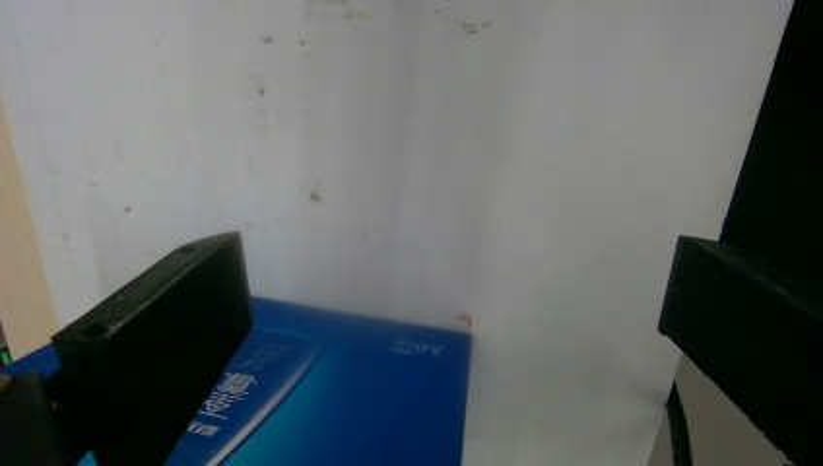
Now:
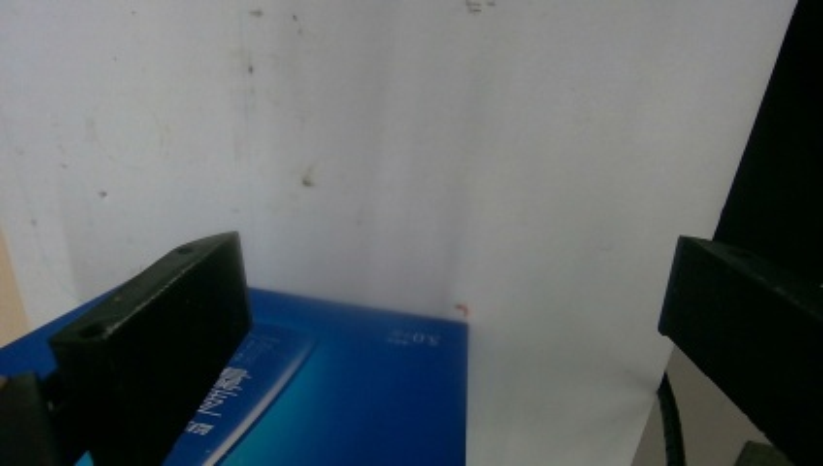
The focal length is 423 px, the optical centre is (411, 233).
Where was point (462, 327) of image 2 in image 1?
[466, 337]
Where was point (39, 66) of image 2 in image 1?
[74, 94]
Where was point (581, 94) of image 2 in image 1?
[576, 108]
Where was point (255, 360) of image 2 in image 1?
[262, 366]
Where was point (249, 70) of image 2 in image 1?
[260, 93]
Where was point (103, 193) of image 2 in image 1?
[128, 209]
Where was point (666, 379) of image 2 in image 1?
[675, 391]
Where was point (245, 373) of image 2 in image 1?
[252, 379]
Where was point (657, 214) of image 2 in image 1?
[657, 225]
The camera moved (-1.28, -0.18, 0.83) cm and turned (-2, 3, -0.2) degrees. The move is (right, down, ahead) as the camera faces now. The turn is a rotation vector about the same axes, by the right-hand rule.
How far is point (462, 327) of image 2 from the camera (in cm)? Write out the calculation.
In image 1: (466, 337)
Lens distortion: small
Corrected for the turn = (466, 337) rotated by (2, -3, 0.2) degrees = (443, 321)
Parallax in x = 443 - 462 = -19 px
Pixels from centre = 443 - 411 = 32 px
Depth = (focal length * move right - pixels from centre * move ahead) / parallax = (423 * (-1.28) - 32 * 0.83) / (-19) = (-541.44 - 26.56) / (-19) = -568 / (-19) = 29.9 cm
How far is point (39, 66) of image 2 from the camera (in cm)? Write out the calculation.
In image 1: (74, 94)
Lens distortion: small
Corrected for the turn = (74, 94) rotated by (2, -3, 0.2) degrees = (32, 69)
Parallax in x = 32 - 39 = -7 px, too small to triangulate
Depth by eye ~ 27.5 cm
